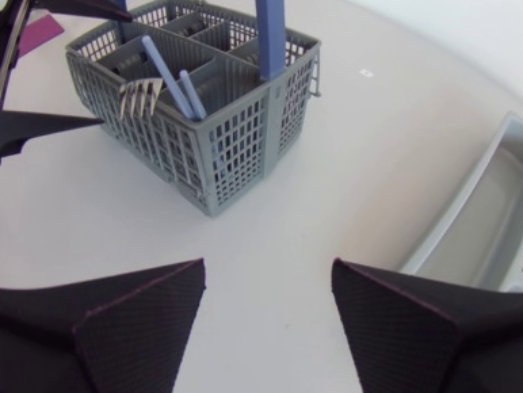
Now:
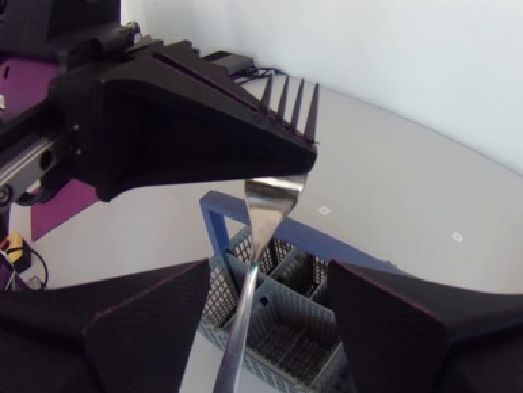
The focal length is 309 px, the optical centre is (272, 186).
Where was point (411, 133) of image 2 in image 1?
[328, 1]
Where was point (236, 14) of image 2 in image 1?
out of view
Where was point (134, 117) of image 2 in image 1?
moved
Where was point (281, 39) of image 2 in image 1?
out of view
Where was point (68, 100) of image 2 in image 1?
moved
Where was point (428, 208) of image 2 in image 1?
[335, 48]
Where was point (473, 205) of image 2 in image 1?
[387, 55]
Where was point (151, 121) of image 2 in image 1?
moved
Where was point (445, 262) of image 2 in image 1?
[349, 89]
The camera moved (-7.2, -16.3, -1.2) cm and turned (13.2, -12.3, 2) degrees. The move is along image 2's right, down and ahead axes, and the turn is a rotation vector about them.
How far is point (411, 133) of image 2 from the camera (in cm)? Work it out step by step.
In image 1: (328, 1)
Lens distortion: too large to triangulate
Depth by eye ≈ 66.8 cm
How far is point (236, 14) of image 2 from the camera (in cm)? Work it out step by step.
In image 1: out of view, so can't triangulate
Depth by eye ≈ 105.1 cm
